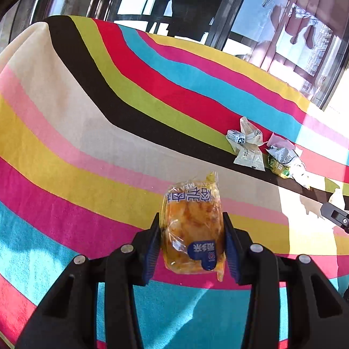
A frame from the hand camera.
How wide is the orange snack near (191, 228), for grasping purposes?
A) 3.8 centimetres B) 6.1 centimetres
A) 3.8 centimetres
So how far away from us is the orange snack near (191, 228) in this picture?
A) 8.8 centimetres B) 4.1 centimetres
A) 8.8 centimetres
